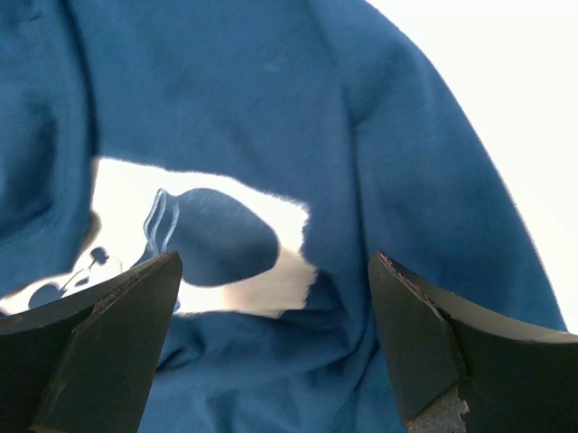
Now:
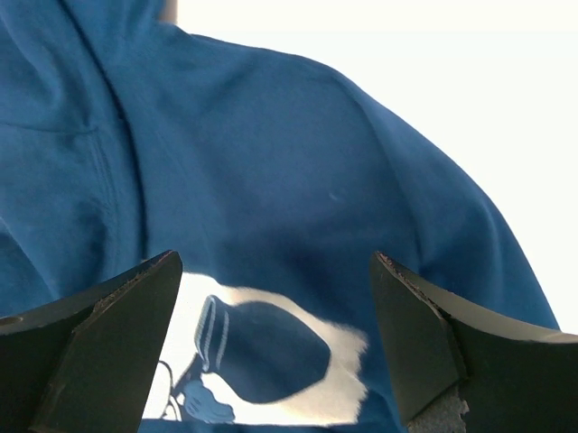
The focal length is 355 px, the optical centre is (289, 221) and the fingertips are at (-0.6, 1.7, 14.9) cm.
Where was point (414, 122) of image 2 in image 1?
out of view
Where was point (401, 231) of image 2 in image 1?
[332, 92]
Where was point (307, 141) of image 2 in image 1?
[240, 11]
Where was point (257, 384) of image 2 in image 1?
[205, 269]
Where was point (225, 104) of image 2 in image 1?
out of view
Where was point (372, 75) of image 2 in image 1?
out of view
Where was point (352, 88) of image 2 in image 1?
out of view
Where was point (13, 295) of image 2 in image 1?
out of view
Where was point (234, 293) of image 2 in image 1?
[181, 178]
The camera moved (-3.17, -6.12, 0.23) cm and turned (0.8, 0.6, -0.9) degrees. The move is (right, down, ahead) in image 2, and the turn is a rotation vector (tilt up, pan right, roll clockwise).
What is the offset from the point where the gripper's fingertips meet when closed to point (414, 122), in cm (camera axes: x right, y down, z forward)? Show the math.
Match in image 1: out of view, so can't triangulate
Depth ≈ 15.8 cm
Right of the camera = (x - centre x) · depth / focal length = (414 - 289) · 15.8 / 355 = 5.6 cm
Down from the camera = (y - centre y) · depth / focal length = (122 - 221) · 15.8 / 355 = -4.4 cm
Offset = (right, down, depth) - fingertips = (5.6, -4.4, 15.8) - (-0.6, 1.7, 14.9) = (6.2, -6.1, 0.9) cm
Between the fingers? no
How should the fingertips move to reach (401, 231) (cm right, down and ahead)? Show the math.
Match in image 1: (332, 92)
Lens distortion: small
Without the rotation = (332, 92) rotated by (-0.8, -0.6, 0.9) degrees = (330, 98)
Shift in y = 98 - 231 = -133 px
Pixels from centre = 98 - 221 = -123 px
Depth = (focal length · move down - pixels from centre · move ahead) / shift = (355 · (-6.12) - (-123) · 0.23) / (-133) = (-2172.6 - (-28.29)) / (-133) = -2144.31 / (-133) = 16.1 cm
Right of the camera = (x - centre x) · depth / focal length = (401 - 289) · 16.1 / 355 = 5.1 cm
Down from the camera = (y - centre y) · depth / focal length = (231 - 221) · 16.1 / 355 = 0.5 cm
Offset = (right, down, depth) - fingertips = (5.1, 0.5, 16.1) - (-0.6, 1.7, 14.9) = (5.7, -1.2, 1.2) cm
Between the fingers? no
